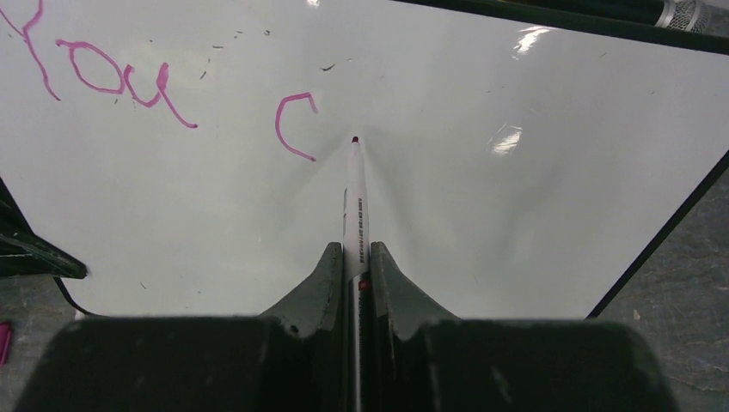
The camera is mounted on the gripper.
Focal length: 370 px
How far away from the viewer does pixel <194, 234> sit? Answer in a sentence. I'd estimate 10.2 in.
How far away from the viewer does pixel <247, 67> sit? Answer in a sentence. I'd estimate 7.3 in.
How far away from the viewer does pixel <206, 118> sit? Answer in a sentence. I'd estimate 8.1 in.
How far away from the viewer does pixel <181, 149> sit? Answer in a sentence. I'd estimate 8.6 in.
How far away from the viewer does pixel <406, 87> sit? Answer in a sentence. I'd estimate 7.1 in.
How far away from the viewer does pixel <263, 216> sit? Answer in a sentence. I'd estimate 9.5 in.
